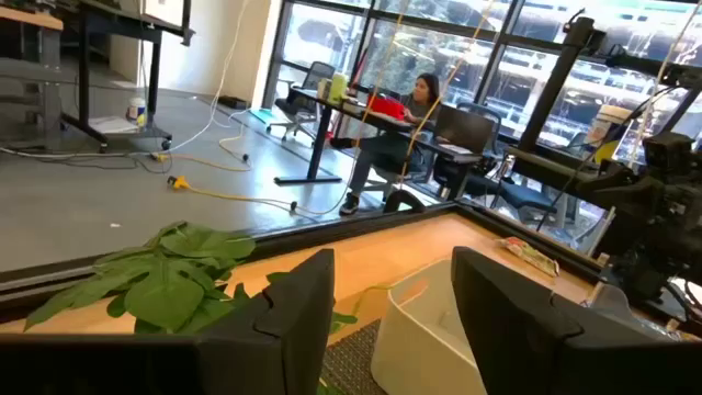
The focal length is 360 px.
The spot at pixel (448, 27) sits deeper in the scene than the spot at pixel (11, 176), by 1.483 m.
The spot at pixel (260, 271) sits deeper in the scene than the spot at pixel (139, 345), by 0.369 m.
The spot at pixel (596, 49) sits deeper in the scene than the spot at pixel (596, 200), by 0.412 m.
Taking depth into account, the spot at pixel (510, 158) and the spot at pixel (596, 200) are 0.555 m apart.
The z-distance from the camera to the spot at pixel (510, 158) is 1.111 m.
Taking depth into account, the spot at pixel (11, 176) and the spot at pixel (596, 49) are 2.770 m apart.
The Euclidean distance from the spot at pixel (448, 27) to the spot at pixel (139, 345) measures 3.909 m.
